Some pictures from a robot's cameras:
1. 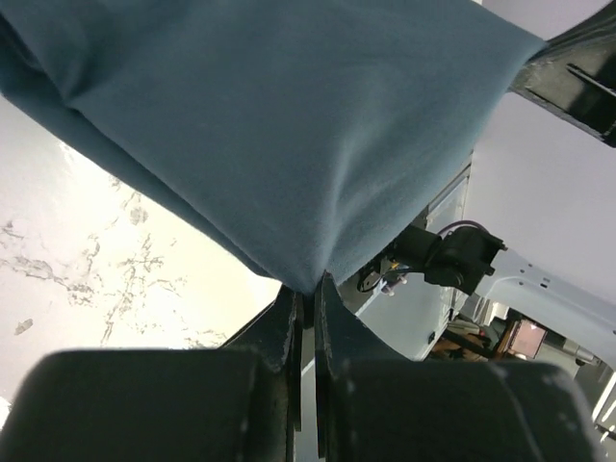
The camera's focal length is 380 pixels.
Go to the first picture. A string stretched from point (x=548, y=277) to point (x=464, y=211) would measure fifteen inches.
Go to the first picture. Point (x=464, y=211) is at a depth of thirty-four inches.
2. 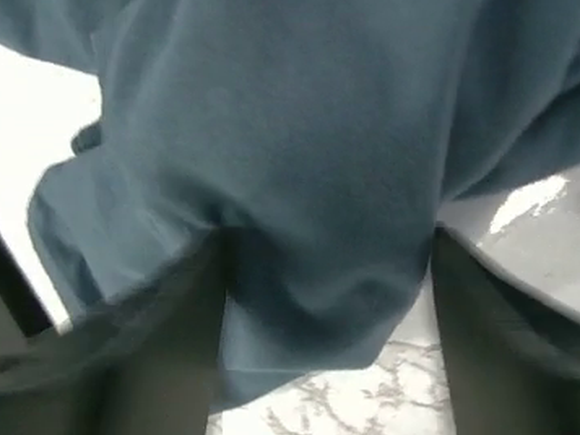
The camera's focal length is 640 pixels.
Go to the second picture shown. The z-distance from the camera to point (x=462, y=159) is five inches.
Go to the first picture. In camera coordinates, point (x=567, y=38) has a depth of eight inches.
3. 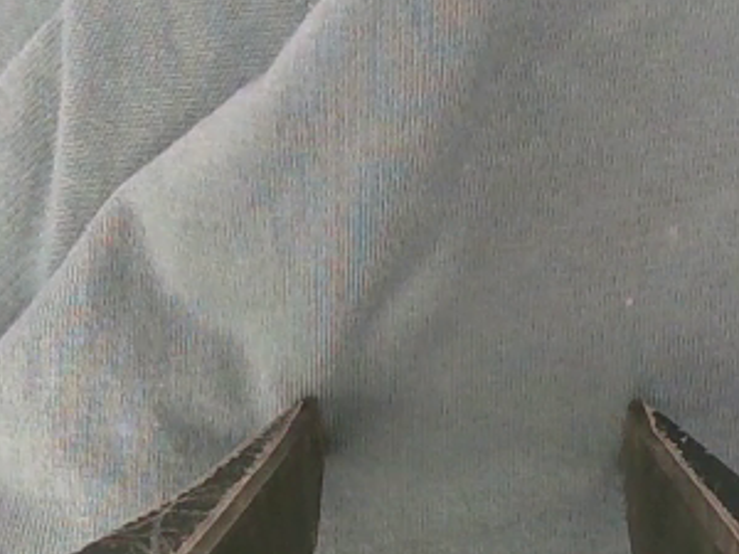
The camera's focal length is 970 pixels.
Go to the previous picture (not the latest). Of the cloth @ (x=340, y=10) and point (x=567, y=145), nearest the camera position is the cloth @ (x=340, y=10).
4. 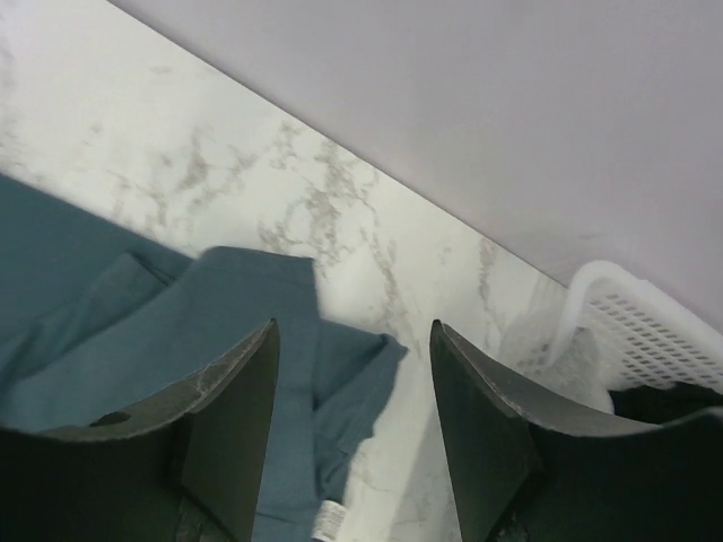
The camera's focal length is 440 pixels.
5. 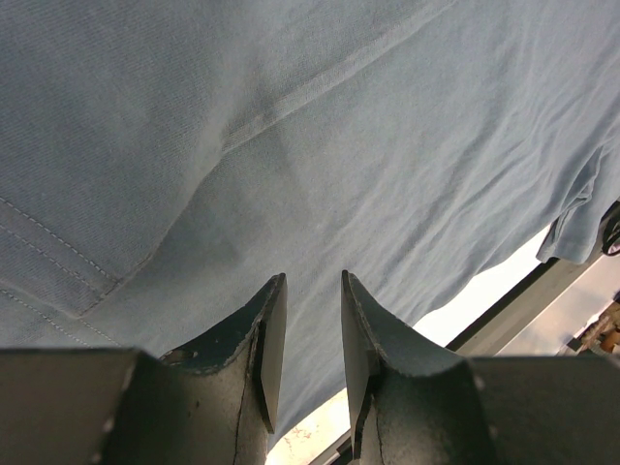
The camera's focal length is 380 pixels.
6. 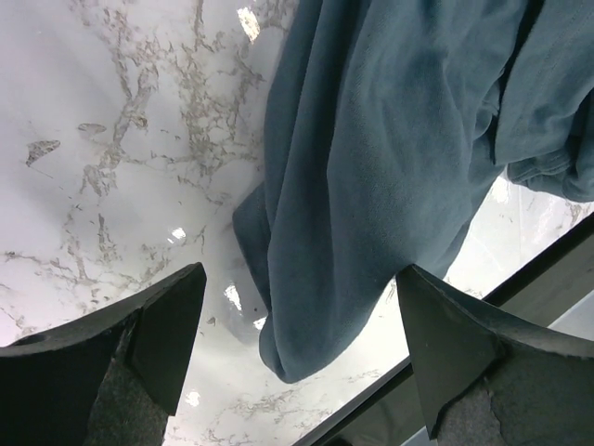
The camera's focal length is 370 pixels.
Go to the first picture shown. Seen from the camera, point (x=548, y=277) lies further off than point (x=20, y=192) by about eleven inches.
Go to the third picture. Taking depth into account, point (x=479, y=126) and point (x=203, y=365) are two inches apart.
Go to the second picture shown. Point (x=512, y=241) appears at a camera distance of eight inches.
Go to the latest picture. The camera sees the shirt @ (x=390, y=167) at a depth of five inches.
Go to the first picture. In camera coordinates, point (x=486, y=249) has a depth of twenty inches.
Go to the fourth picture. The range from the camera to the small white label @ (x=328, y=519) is twelve inches.
